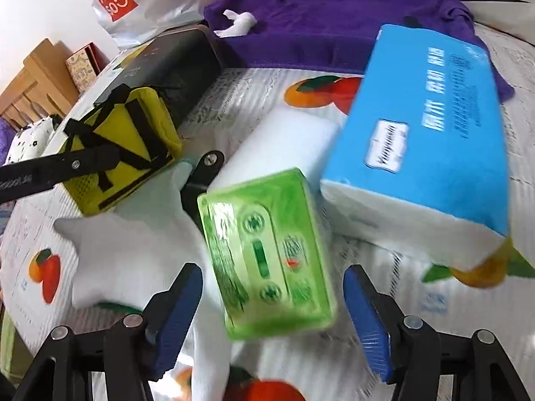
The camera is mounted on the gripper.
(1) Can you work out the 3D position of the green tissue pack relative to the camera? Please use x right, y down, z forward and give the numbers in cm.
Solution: (0.0, 1.9, 10.7)
